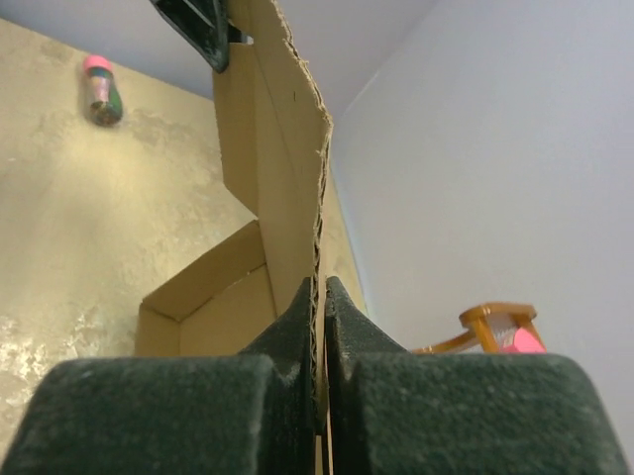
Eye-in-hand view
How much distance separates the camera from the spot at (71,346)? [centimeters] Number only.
42.5
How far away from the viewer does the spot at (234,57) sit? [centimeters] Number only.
31.5
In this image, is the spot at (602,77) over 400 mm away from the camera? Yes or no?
Yes
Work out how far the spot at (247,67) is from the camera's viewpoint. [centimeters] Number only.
30.0
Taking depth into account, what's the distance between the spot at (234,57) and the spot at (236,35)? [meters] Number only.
0.026
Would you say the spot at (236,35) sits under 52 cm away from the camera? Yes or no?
Yes
